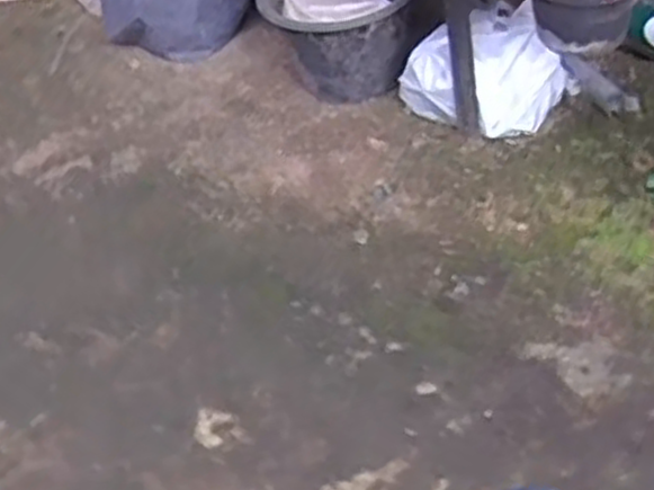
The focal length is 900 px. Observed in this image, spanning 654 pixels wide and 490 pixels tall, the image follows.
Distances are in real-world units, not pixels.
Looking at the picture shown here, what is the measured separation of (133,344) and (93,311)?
0.304ft

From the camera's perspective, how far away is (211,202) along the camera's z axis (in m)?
1.501

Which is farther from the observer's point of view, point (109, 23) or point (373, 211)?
point (109, 23)

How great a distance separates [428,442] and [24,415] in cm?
51.8

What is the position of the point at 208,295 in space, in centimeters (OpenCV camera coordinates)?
(-16.5, 6.9, 133.3)

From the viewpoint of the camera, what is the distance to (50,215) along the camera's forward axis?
1.539 meters

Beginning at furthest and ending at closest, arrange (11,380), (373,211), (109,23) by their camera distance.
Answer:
1. (109,23)
2. (373,211)
3. (11,380)

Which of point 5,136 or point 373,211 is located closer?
point 373,211

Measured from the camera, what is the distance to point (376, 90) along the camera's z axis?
161.2cm

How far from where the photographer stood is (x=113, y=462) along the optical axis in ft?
3.783

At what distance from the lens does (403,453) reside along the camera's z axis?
3.555 ft

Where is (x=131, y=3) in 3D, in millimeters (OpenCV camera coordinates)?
(-372, -463, 1740)

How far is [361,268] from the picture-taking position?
4.313 ft

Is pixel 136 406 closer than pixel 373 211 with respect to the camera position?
Yes

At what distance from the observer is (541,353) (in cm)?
114.7

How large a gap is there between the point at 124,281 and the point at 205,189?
222 millimetres

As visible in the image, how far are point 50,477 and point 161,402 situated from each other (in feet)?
0.486

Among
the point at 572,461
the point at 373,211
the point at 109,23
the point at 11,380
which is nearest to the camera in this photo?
the point at 572,461

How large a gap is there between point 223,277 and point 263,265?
0.061m

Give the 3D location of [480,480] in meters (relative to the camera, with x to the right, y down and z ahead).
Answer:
(0.177, 0.266, 1.042)

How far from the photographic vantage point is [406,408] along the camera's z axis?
1.128 metres

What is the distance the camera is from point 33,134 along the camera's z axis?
1.734 meters

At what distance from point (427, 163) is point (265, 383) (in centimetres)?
46.5
